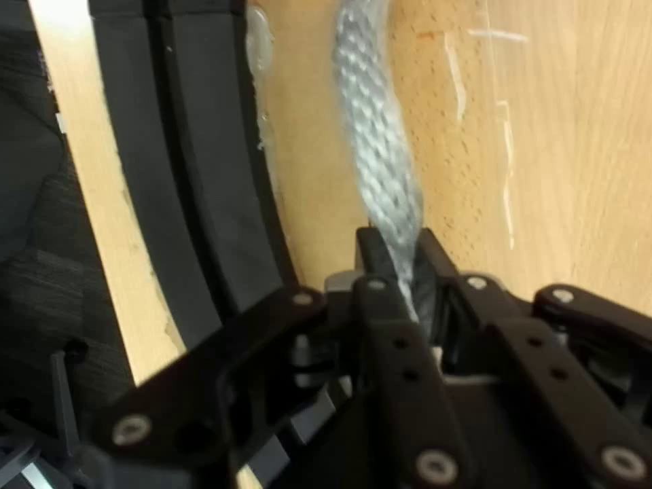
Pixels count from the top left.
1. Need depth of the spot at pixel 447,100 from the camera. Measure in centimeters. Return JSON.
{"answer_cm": 26.1}
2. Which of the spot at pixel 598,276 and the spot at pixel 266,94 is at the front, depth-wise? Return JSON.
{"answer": "spot at pixel 266,94"}
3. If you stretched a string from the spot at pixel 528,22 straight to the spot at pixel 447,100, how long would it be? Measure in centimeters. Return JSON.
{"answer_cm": 5.0}
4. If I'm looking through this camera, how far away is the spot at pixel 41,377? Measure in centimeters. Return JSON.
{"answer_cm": 167.6}
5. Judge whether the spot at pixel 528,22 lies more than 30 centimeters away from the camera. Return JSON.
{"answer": false}
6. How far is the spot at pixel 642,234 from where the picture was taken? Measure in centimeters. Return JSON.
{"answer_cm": 26.0}
